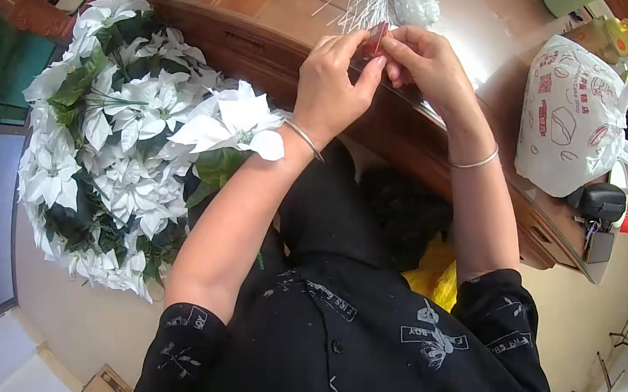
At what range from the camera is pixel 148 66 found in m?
0.424

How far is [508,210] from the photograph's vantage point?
9.38 inches

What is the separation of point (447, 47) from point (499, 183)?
156 millimetres

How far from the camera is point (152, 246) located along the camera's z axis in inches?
24.52

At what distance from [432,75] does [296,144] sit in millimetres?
152

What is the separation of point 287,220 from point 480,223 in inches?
10.52

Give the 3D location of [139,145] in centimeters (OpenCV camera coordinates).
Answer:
(-37.4, -11.3, 47.1)

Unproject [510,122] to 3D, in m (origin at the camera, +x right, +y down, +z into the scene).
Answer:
(0.290, -0.117, 0.305)

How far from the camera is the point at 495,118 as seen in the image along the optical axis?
0.309 meters

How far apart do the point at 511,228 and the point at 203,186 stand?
40.8 centimetres

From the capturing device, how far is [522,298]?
0.212 m

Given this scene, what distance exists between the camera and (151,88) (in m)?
0.403

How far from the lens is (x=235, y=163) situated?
28.2cm

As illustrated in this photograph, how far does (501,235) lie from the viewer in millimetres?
242

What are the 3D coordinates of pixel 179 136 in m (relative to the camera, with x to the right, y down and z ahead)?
(-0.156, -0.071, 0.275)

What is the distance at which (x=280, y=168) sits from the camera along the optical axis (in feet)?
0.861
